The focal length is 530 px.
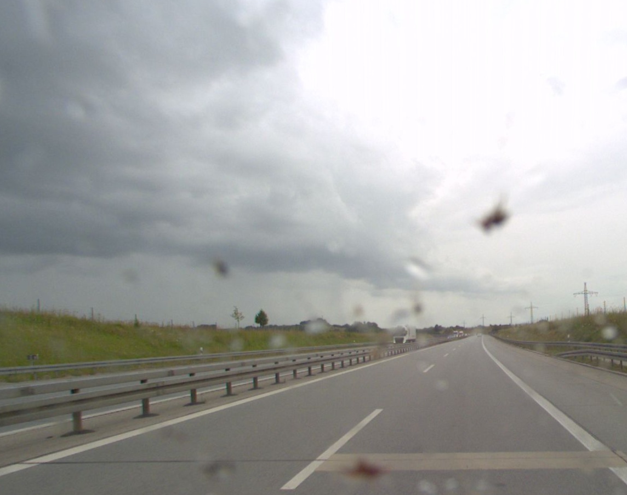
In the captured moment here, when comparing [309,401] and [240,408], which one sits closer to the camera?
[240,408]

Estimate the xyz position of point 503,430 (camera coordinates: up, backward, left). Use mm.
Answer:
(-2853, -7758, -2985)

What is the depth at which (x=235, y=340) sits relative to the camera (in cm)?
5851

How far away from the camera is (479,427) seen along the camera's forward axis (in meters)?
8.08

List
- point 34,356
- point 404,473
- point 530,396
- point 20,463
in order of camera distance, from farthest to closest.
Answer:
point 34,356, point 530,396, point 20,463, point 404,473

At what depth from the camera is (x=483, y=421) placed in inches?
341

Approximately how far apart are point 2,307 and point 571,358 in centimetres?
3681

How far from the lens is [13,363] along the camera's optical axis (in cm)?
3200

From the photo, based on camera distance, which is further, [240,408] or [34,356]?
[34,356]

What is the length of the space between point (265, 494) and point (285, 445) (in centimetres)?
238

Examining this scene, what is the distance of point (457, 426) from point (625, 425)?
2.78 meters

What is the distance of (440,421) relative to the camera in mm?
8831

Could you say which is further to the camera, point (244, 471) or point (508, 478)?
point (244, 471)

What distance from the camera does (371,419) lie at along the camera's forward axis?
9.55m

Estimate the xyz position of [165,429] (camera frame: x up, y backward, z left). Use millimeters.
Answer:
(-3118, -9780, 2420)

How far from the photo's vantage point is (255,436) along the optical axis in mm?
8476

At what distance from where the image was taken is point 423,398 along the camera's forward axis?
41.1ft

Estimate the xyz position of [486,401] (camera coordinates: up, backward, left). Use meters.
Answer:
(-3.44, -11.35, -3.93)

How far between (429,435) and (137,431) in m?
4.98

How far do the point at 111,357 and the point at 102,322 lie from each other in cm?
740

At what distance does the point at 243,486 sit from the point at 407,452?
84.0 inches

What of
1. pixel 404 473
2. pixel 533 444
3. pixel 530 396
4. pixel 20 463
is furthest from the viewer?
pixel 530 396

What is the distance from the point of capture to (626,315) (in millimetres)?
33992
